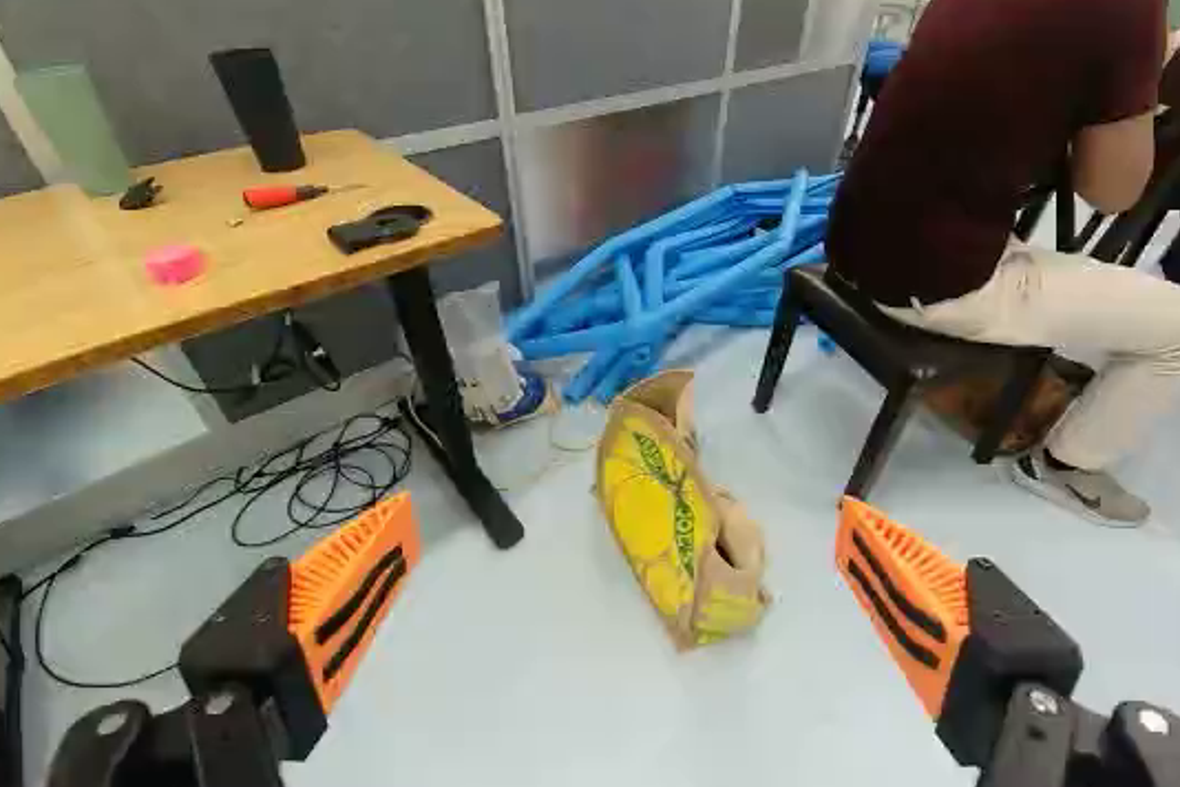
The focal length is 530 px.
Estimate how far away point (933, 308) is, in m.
0.962
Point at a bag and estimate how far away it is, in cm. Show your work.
Position in the image: (675, 531)
Endpoints: (625, 391), (730, 637)
Size in the image = √((730 − 625)² + (637 − 391)²) = 267 px
Real size ≈ 50.3 cm
Distance = focal length × real size ÷ size in the image = 530 × 50.3 ÷ 267 = 99.8 cm
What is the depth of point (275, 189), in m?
0.762
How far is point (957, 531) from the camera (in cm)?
120.1
